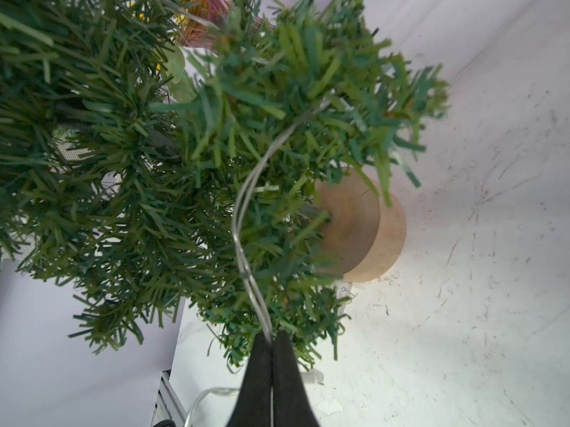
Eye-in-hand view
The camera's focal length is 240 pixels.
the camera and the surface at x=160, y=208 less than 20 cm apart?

yes

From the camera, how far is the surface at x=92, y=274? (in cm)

about 13.0 cm

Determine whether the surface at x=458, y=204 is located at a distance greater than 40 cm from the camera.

no

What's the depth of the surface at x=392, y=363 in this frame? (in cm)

about 22.3 cm

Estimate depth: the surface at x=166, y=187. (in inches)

about 5.3 in

